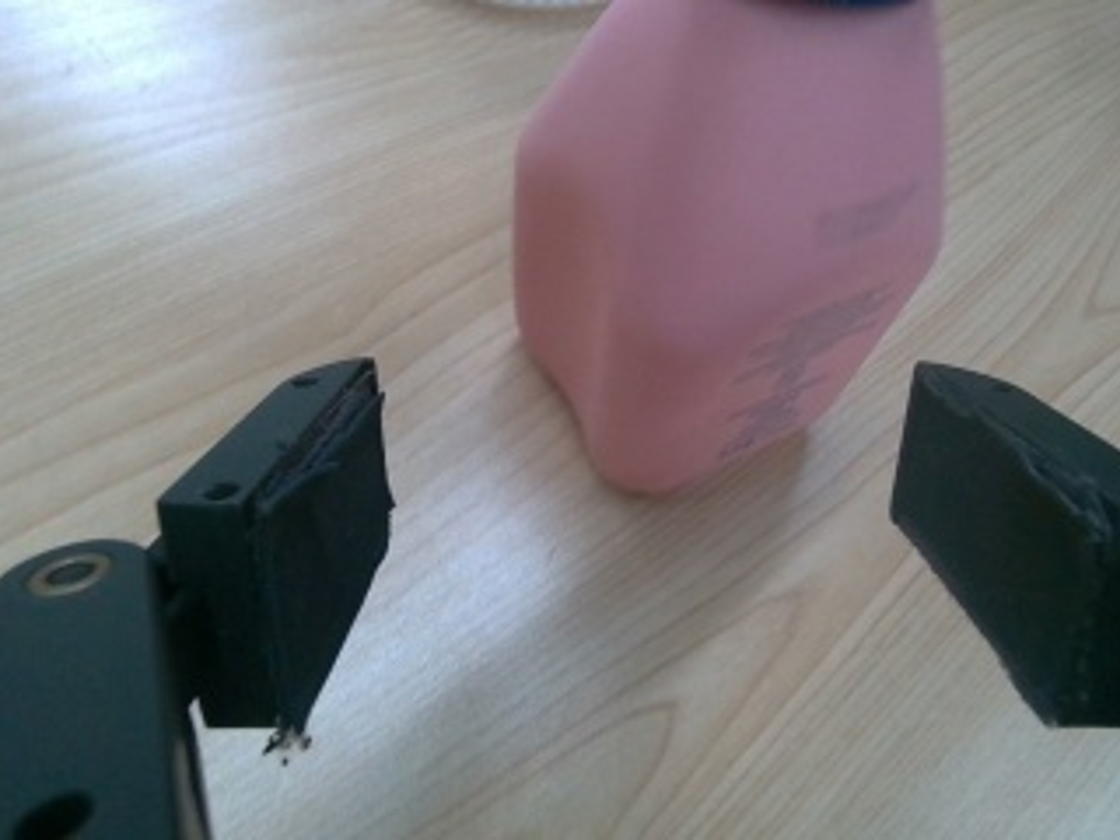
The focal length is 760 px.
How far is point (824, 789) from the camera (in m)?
0.154
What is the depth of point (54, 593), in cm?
6.6
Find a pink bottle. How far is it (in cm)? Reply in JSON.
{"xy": [726, 246], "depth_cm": 11.7}
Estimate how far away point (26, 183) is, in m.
0.212
